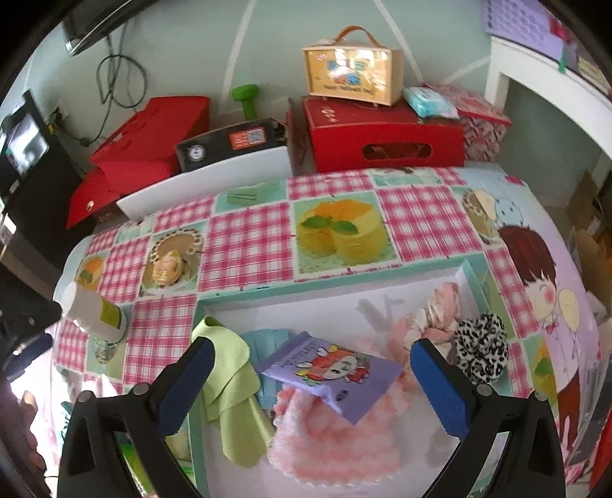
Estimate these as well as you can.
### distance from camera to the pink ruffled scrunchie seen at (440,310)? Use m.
0.183 meters

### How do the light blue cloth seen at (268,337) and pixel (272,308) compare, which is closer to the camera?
The light blue cloth seen at (268,337)

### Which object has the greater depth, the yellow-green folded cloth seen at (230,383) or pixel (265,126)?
Pixel (265,126)

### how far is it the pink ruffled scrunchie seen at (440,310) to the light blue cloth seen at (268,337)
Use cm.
15.7 centimeters

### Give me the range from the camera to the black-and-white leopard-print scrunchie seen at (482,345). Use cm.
15.4 centimeters

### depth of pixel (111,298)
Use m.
0.282 meters

